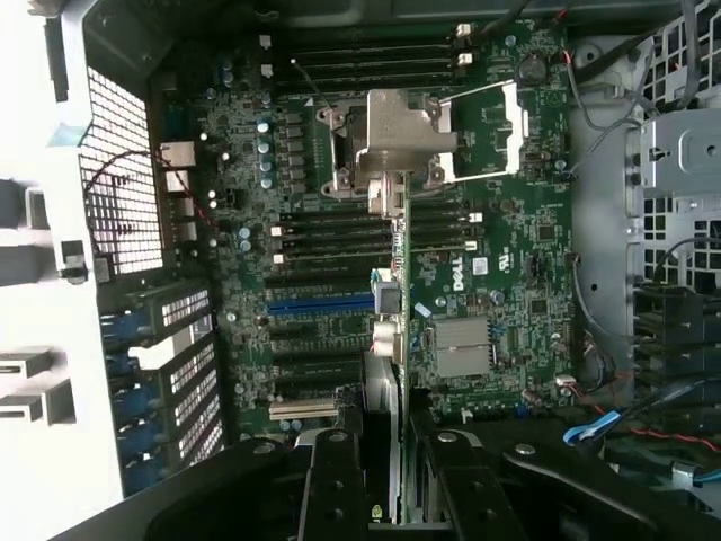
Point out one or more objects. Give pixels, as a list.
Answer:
- gpu (386, 310)

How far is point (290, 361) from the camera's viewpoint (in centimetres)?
35.3

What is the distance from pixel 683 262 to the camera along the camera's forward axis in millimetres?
319

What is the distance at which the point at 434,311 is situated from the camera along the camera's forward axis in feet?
1.163

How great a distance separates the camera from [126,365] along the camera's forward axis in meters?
0.238

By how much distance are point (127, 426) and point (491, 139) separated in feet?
1.023

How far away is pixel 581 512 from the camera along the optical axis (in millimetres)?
86

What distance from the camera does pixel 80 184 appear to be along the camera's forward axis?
0.631ft

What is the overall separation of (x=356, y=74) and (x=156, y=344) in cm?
23.7

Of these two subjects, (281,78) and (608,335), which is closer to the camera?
(281,78)

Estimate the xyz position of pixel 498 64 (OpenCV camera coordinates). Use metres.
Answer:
(0.107, -0.162, 0.337)

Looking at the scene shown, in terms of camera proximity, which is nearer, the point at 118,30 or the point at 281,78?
the point at 118,30

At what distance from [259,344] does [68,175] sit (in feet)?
0.644

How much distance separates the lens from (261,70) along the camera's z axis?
0.315 m

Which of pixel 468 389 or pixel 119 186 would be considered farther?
pixel 468 389

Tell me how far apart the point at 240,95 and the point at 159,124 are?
6.4 cm

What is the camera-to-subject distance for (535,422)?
33.8cm

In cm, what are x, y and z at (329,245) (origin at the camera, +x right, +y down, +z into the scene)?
(-2.3, -2.4, 34.5)
